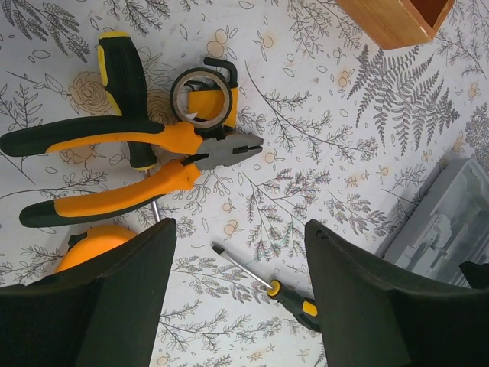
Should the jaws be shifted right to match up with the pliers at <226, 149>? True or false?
False
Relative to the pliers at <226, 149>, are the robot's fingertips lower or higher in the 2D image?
Lower
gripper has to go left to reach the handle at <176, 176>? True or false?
True
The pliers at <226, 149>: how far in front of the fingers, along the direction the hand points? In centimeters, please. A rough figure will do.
8 cm
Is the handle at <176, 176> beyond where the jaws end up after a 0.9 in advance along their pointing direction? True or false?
True
